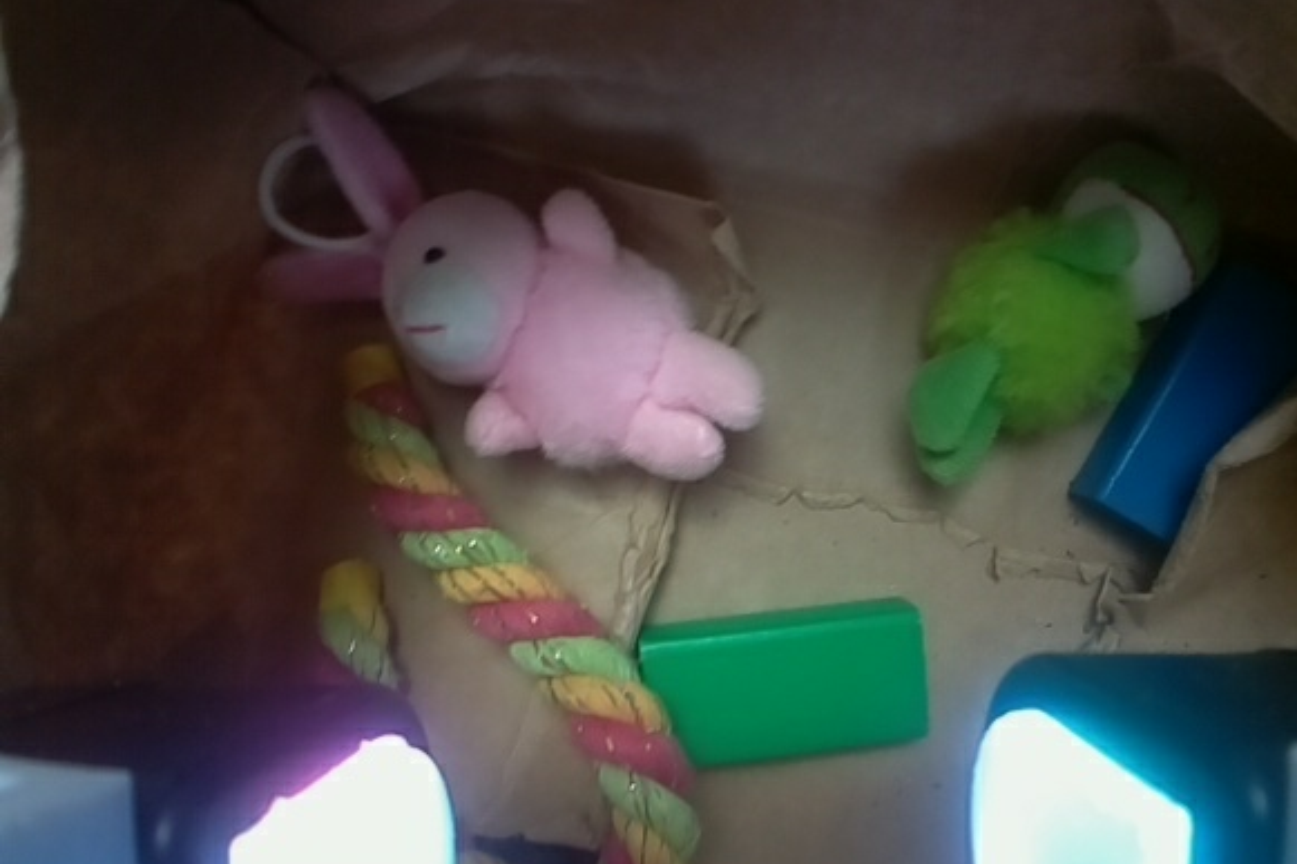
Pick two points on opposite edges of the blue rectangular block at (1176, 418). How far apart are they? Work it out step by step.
Physical span ≈ 6.8 cm
Opposite edges: (1098, 514), (1288, 283)
Span in pixels = √((1288 - 1098)² + (514 - 283)²) = 299 px
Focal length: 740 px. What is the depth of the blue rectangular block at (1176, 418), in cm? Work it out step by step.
Distance = focal length × physical span / span in pixels = 740 × 6.8 / 299 = 16.8 cm
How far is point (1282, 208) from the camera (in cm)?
14.7
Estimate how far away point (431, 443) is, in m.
0.17
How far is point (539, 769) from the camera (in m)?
0.17
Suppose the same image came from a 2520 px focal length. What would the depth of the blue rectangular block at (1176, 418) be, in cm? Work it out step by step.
Distance = focal length × physical span / span in pixels = 2520 × 6.8 / 299 = 57.3 cm
